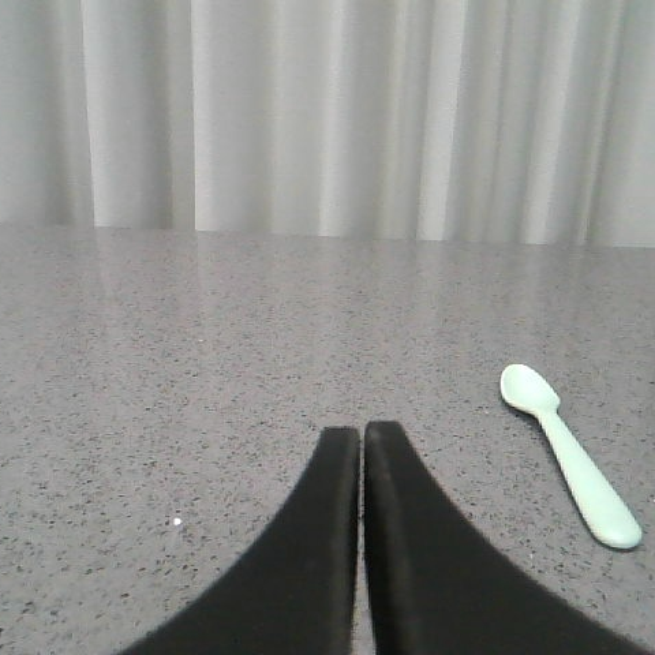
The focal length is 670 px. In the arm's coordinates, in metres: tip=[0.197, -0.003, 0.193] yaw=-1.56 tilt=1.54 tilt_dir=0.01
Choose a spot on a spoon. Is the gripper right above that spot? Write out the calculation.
Spoon: at (526, 389)
Spot straight below the gripper: below the picture
Error right in the picture ~ 0.112 m
Error up in the picture ~ 0.252 m
Picture right, in the arm's axes = (cos(yaw), sin(yaw)) = (cos(-1.56), sin(-1.56)) = (0.011, -1.000)
Picture up, in the arm's axes = (-sin(yaw), cos(yaw)) = (1.000, 0.011)
Move = error right * picture right + error up * picture up = 0.112 * (0.011, -1.000) + 0.252 * (1.000, 0.011) = (0.253, -0.109) m
New position = tip + move = (0.197, -0.003) + (0.253, -0.109) = (0.450, -0.112) m
Length of the move = sqrt(0.253**2 + (-0.109)**2) = 0.275 m
Lined up (within 0.02 m)? 0.275 >= 0.02, so no
